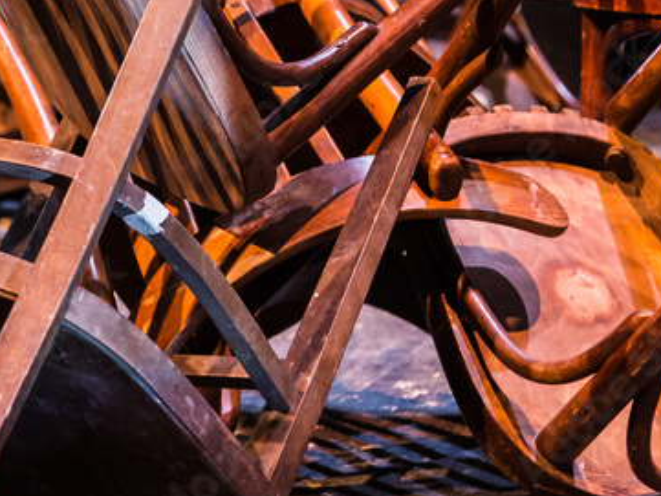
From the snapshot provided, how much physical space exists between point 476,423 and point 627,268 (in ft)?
0.95

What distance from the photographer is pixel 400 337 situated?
2.85 metres

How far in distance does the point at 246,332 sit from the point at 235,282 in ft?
0.90

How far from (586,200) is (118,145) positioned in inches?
32.8

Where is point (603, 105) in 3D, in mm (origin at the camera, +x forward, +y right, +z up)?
(2234, 338, 180)

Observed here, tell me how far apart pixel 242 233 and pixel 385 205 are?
17cm

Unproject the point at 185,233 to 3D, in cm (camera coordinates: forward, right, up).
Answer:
(159, -13, 1)

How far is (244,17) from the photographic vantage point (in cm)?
203

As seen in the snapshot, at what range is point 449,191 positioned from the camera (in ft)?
6.09

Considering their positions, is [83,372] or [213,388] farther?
[213,388]

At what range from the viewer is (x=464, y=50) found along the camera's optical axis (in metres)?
1.96

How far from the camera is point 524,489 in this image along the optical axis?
1.97m

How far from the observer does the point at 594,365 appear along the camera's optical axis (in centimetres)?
184

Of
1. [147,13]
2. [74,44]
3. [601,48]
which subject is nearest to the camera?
[147,13]

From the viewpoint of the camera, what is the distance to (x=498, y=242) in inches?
83.5

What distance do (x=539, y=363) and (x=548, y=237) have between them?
190mm

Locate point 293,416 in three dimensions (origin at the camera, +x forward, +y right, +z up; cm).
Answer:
(172, -4, -16)

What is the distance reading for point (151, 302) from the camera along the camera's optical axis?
2002 millimetres

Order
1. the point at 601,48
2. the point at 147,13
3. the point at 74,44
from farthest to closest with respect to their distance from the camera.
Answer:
the point at 601,48, the point at 74,44, the point at 147,13

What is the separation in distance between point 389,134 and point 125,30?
35cm

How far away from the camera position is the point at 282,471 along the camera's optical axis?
169 centimetres
